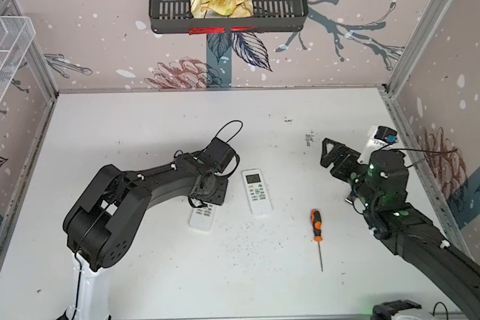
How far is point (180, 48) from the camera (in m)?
1.16
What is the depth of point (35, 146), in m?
1.15
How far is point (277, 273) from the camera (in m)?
0.85
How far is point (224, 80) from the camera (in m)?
1.26
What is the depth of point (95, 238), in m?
0.51
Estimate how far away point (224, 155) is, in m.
0.80
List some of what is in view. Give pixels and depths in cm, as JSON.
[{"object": "orange black screwdriver", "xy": [315, 218], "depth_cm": 91.3}, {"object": "white remote control", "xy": [259, 202], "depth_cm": 94.9}]
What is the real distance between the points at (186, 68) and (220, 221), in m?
0.54
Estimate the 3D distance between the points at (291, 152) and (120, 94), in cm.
61.4
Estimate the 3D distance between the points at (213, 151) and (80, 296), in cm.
37.5
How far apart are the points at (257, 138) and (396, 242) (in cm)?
53.9
